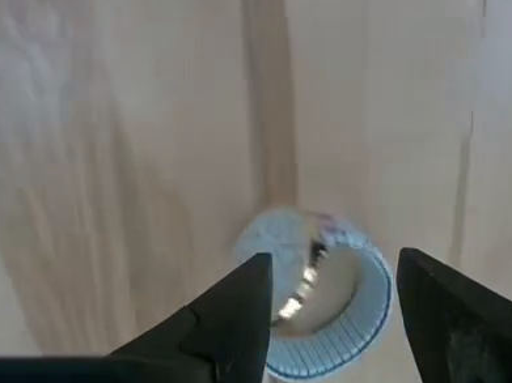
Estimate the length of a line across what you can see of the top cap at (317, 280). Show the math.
Actual size: about 6.3 cm
Endpoints: (297, 209), (342, 367)
Apparent size = sqrt((342 - 297)^2 + (367 - 209)^2) = 164 px
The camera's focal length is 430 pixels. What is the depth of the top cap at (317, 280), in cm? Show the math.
Depth = focal length * actual size / apparent size = 430 * 6.3 / 164 = 16.5 cm
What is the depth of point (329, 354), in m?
0.16
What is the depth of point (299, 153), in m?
0.16
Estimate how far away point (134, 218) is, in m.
0.15
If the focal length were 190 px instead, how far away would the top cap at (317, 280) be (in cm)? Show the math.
Depth = focal length * actual size / apparent size = 190 * 6.3 / 164 = 7.3 cm
